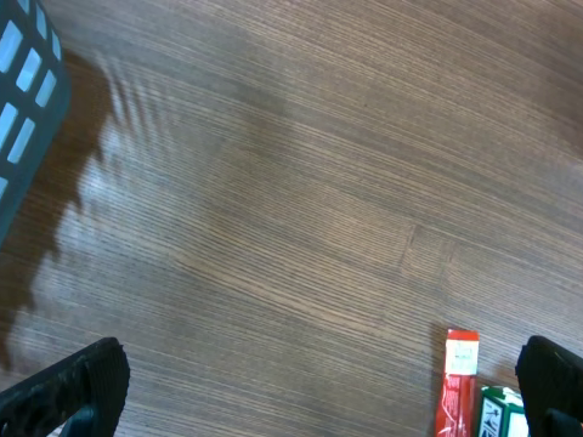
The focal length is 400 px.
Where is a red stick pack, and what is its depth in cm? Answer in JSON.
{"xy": [458, 393], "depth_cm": 30.0}
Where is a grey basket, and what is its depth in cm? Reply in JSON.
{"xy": [1, 78], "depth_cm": 18.9}
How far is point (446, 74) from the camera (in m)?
0.34
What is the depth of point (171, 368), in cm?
27.3
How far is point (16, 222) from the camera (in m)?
0.27
